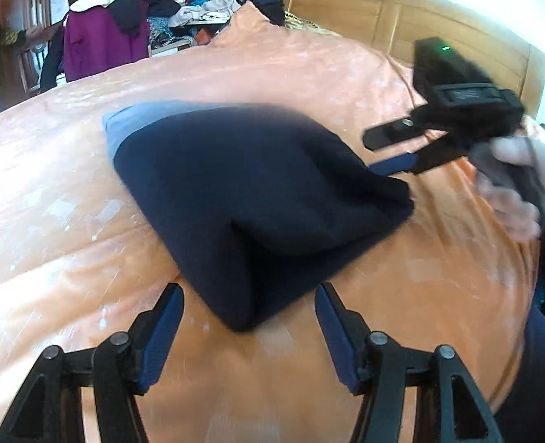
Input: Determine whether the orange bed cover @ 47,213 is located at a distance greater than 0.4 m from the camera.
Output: no
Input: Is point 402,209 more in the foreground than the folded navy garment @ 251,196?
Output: no
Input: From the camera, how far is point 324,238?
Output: Depth: 18.6 cm.
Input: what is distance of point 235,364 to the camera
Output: Around 12.8 cm.
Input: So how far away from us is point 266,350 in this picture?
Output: 13.7 cm from the camera.
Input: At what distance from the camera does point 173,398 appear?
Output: 10.6 cm or so.
